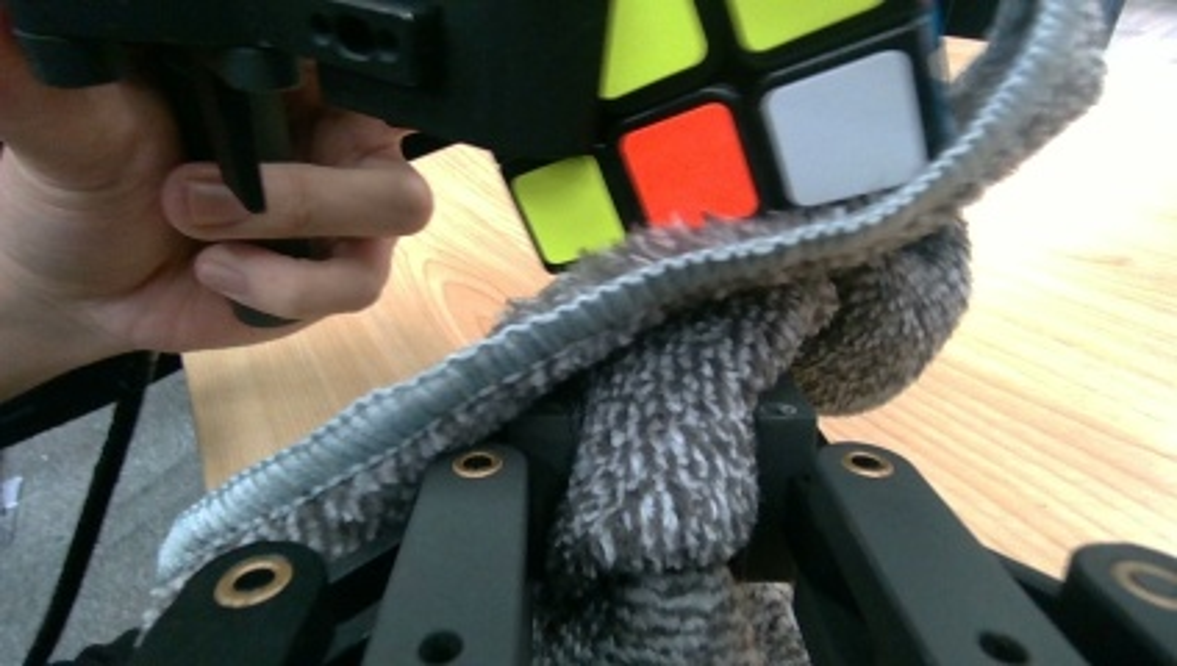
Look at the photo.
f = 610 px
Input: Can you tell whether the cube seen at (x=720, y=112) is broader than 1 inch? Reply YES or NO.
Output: NO
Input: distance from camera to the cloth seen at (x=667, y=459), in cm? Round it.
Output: The camera sees the cloth seen at (x=667, y=459) at a depth of 7 centimeters.
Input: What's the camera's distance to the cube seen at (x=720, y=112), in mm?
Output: Looking through the camera, the cube seen at (x=720, y=112) is about 70 millimeters away.
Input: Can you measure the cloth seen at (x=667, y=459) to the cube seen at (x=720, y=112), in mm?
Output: The cloth seen at (x=667, y=459) and the cube seen at (x=720, y=112) sit about 40 millimeters from each other.
